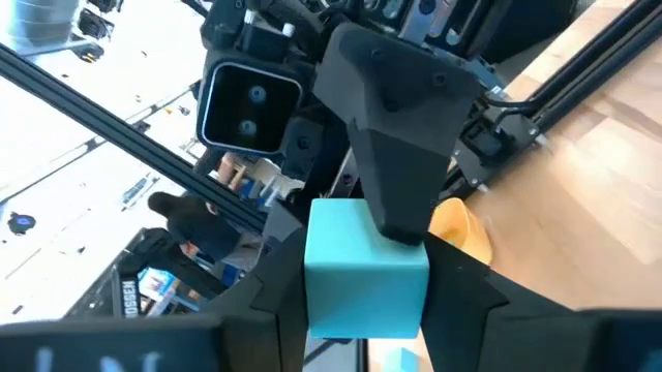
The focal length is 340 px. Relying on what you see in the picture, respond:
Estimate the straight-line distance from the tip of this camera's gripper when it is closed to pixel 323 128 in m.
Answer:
0.079

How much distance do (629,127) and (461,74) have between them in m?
0.389

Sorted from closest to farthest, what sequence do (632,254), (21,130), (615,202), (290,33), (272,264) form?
(272,264) → (290,33) → (632,254) → (615,202) → (21,130)

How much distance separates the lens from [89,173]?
3.469 meters

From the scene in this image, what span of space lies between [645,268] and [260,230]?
1.703ft

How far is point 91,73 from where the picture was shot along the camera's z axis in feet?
11.283

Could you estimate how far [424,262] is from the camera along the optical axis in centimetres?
8.2

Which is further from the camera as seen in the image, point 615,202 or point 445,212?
point 445,212

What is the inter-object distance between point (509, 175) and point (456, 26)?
0.420 meters

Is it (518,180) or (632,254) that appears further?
(518,180)

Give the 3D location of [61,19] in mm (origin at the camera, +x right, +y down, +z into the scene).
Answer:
(-1792, -1097, 2209)

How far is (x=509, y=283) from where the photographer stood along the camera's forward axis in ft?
0.221

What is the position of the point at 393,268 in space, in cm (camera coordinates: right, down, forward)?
(1.5, 2.1, 8.1)

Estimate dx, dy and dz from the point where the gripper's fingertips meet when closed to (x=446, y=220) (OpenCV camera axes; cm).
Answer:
(16.0, 3.6, 38.2)

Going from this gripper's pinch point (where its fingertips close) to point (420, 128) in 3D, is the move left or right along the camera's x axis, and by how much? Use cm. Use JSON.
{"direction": "right", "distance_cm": 1.8}

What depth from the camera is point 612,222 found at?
339 millimetres

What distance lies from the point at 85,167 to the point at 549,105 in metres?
4.137

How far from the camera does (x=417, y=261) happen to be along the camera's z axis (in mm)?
82

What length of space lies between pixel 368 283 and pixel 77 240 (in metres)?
4.149

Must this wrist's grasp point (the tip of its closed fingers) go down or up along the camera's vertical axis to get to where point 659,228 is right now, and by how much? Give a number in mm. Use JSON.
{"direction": "down", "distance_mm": 23}

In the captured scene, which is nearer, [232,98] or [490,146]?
[232,98]

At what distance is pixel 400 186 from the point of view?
0.092 m

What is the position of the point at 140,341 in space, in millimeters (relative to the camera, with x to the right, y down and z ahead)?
(-20, 16, 34)

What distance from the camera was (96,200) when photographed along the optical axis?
347.0cm

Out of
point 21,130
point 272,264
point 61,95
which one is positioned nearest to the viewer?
point 272,264

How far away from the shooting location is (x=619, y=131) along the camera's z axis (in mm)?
391

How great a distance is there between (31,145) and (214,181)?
142.57 inches
